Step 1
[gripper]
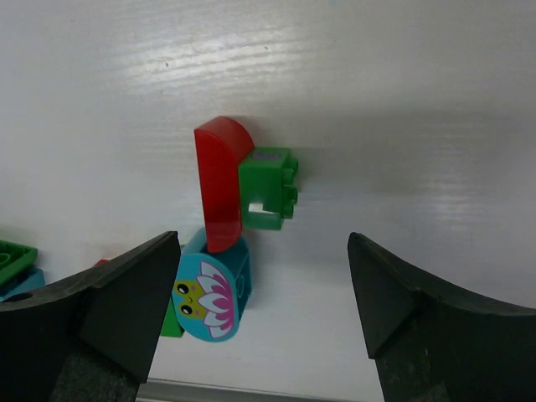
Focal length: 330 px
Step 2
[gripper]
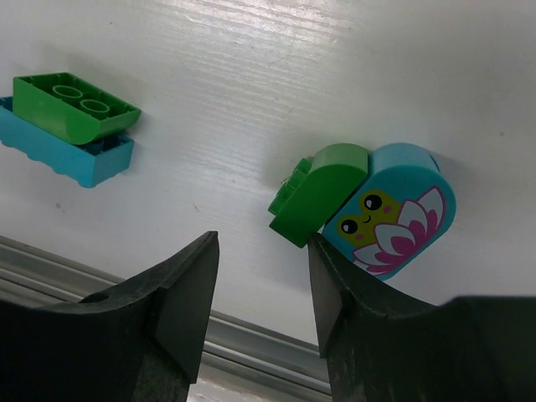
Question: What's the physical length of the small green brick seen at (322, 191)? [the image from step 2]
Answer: 0.054 m

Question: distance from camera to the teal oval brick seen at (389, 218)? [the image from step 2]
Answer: 0.134 m

